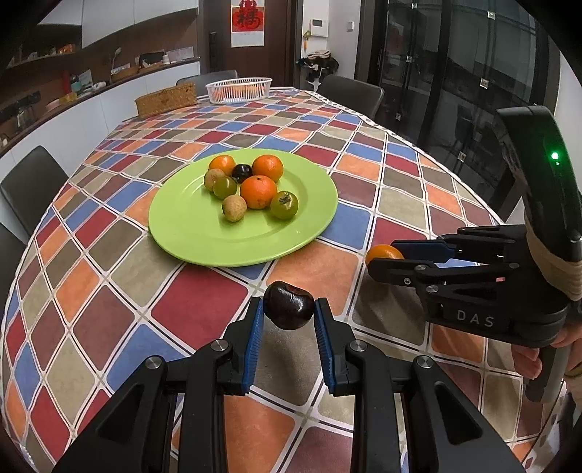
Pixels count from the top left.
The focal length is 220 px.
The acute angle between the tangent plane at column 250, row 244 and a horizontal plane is 20 degrees.
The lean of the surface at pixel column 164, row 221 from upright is 74 degrees.
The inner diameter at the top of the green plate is 194mm.
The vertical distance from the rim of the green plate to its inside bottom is 15mm.
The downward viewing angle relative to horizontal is 46 degrees.
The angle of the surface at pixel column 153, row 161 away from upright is 90 degrees.
